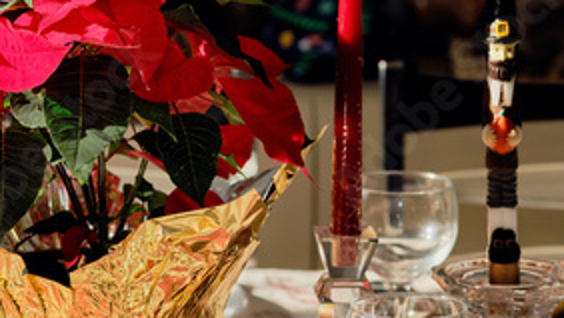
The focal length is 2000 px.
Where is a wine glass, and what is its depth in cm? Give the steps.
Position in the image: (409, 223)
Edge pixels: (407, 289), (411, 173)
Size in the image = √((411 - 407)² + (289 - 173)²) = 116 px
Real size ≈ 8.8 cm
Distance from the camera = focal length · real size / size in the image = 2000 · 8.8 / 116 = 151.7 cm
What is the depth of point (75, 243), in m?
1.233
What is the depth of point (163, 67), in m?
1.177
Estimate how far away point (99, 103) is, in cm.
116.9
